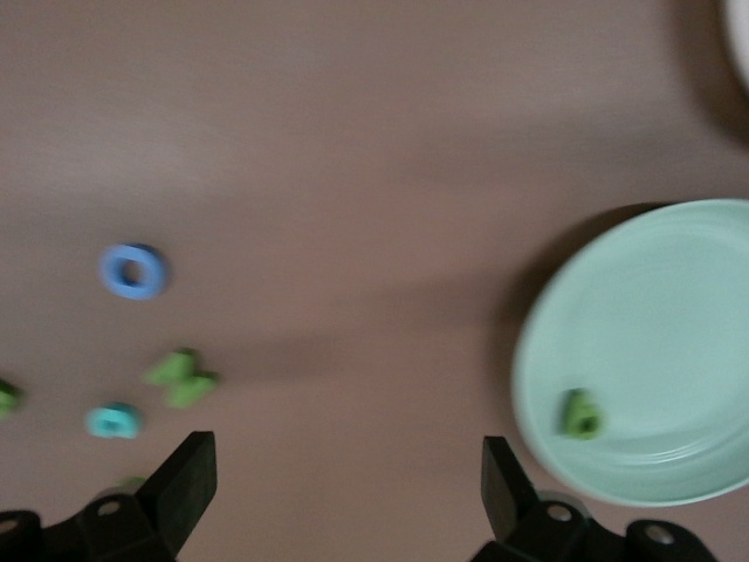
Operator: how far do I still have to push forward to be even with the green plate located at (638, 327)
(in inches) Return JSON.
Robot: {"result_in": 4.5}
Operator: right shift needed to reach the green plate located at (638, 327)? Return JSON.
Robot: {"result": true}
